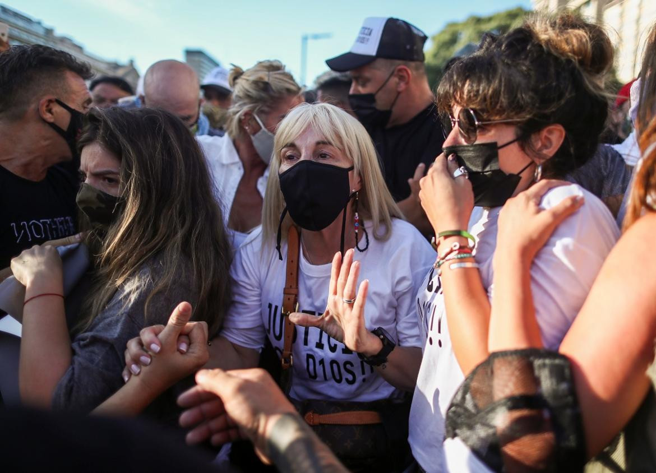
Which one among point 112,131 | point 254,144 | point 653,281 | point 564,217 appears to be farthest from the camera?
point 254,144

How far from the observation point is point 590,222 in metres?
1.30

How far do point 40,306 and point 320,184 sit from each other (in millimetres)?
1249

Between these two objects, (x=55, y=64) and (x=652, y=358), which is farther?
(x=55, y=64)

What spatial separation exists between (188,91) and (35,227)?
242cm

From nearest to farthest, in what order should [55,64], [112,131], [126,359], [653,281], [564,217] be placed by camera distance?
1. [653,281]
2. [564,217]
3. [126,359]
4. [112,131]
5. [55,64]

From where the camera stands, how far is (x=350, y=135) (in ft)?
7.79

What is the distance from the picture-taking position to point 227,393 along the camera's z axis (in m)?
1.23

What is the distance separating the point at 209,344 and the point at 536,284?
152 centimetres

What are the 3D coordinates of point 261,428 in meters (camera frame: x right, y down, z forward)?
(-0.15, 0.44, 1.11)

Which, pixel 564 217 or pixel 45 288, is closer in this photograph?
pixel 564 217

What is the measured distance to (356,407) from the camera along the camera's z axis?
2072 mm

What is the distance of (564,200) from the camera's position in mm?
1290

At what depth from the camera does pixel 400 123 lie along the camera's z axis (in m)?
3.96

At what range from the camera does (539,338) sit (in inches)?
47.1

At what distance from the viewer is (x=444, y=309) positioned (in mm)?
1630

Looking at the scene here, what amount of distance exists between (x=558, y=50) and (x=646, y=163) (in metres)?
0.57

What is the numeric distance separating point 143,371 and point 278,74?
9.74 ft

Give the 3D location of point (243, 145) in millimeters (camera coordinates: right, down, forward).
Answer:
(-709, -761, 4059)

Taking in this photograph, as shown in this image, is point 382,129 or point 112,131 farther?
point 382,129

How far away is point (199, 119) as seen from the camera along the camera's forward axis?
5754 millimetres

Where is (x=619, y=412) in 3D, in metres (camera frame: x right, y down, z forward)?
(0.66, 0.40, 1.09)

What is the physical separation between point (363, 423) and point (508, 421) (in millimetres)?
1027
